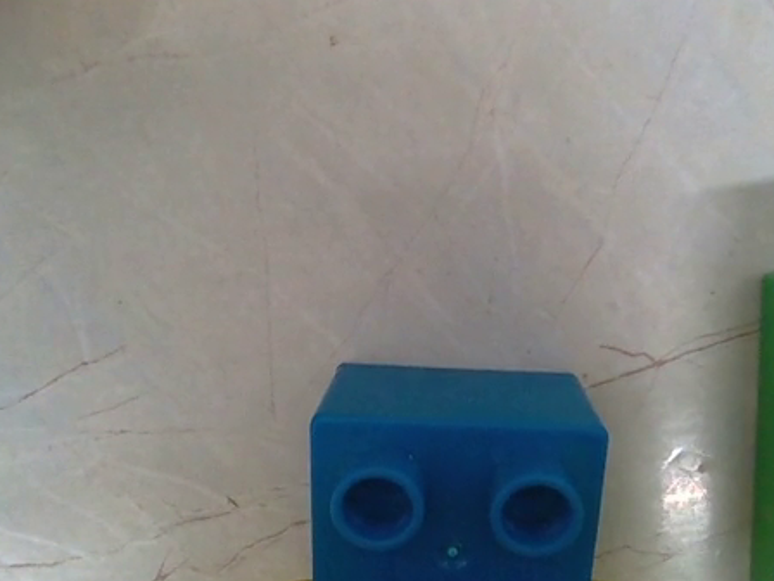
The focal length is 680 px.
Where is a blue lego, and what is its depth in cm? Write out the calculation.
Location: (460, 478)
Endpoints: (311, 518), (596, 528)
Span in the image = √((596 - 311)² + (528 - 518)²) = 285 px
Actual span ≈ 3.1 cm
Depth = focal length · actual span / span in the image = 680 · 3.1 / 285 = 7.4 cm
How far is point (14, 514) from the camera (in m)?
0.096
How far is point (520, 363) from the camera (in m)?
0.089
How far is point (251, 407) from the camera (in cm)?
9.1
